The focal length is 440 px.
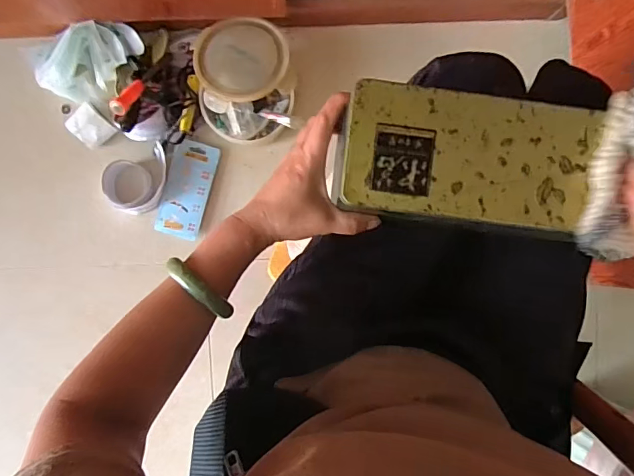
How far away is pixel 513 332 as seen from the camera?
45.3cm

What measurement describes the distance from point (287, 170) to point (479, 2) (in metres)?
0.636

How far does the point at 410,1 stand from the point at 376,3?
0.059m

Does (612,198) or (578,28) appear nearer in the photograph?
(612,198)

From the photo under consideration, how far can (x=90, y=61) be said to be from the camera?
0.829 m

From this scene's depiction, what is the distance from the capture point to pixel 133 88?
742mm

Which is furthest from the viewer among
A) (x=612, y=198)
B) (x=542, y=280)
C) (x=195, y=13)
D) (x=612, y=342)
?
(x=612, y=342)

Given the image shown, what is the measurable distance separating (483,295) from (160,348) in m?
0.319

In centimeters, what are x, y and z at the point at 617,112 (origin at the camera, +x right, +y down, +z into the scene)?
(22.7, -9.2, 35.1)

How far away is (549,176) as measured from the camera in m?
0.352

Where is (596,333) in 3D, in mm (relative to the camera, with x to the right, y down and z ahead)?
(569, 199, 895)

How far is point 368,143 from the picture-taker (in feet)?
1.118

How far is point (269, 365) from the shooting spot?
397 mm

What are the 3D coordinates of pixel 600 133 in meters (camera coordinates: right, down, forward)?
(0.217, -0.077, 0.353)

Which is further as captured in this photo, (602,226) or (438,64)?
(438,64)

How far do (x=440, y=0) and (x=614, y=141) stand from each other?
1.938ft

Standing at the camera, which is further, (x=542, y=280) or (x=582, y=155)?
(x=542, y=280)

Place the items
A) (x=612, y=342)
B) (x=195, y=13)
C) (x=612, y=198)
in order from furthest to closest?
(x=612, y=342), (x=195, y=13), (x=612, y=198)

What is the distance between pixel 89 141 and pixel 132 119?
4.99 inches

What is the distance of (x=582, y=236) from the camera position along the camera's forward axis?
346mm

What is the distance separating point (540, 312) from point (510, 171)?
0.603 feet

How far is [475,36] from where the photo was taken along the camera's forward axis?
0.905m

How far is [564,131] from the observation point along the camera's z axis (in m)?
0.355
